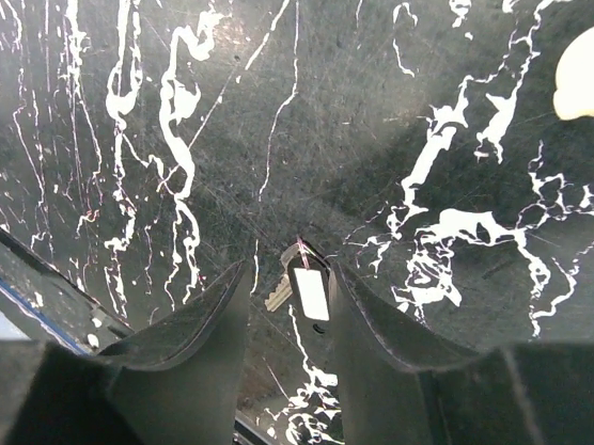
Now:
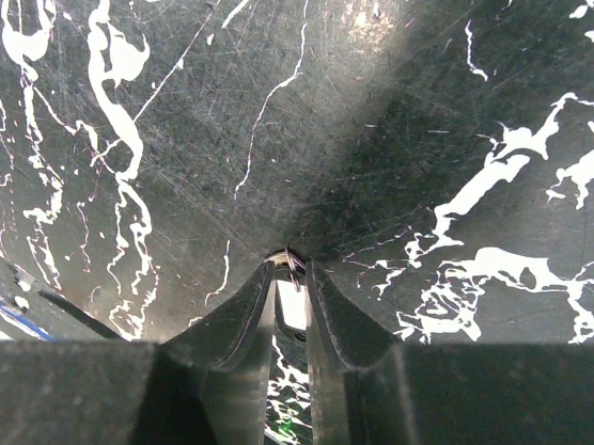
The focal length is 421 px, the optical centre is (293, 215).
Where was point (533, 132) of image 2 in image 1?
[453, 108]
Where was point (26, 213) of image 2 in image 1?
[106, 244]
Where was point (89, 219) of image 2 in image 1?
[153, 240]
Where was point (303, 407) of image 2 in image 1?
[330, 417]
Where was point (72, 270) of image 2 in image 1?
[136, 294]
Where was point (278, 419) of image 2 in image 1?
[309, 439]
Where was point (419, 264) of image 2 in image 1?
[399, 235]
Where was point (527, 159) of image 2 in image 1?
[454, 129]
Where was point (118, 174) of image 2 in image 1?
[176, 195]
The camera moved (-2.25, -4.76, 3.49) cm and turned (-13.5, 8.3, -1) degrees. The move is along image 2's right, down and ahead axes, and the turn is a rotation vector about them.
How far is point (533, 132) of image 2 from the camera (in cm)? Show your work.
Match in image 1: (453, 108)
Lens distortion: small
Without the rotation = (453, 108) rotated by (13.5, -8.3, 1) degrees = (400, 4)
Disparity in x = 400 − 533 = -133 px
Pixels from centre = 400 − 293 = 107 px
Depth = (focal length × move right − pixels from centre × move ahead) ÷ disparity = (421 × (-2.25) − 107 × 3.49) ÷ (-133) = (-947.25 − 373.43) ÷ (-133) = -1320.68 ÷ (-133) = 9.9 cm
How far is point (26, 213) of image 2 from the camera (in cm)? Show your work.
Match in image 1: (106, 244)
Lens distortion: small
Without the rotation = (106, 244) rotated by (13.5, -8.3, 1) degrees = (24, 138)
Disparity in y = 138 − 213 = -75 px
Pixels from centre = 138 − 215 = -77 px
Depth = (focal length × move down − pixels from centre × move ahead) ÷ disparity = (421 × (-4.76) − (-77) × 3.49) ÷ (-75) = (-2003.96 − (-268.73)) ÷ (-75) = -1735.23 ÷ (-75) = 23.1 cm
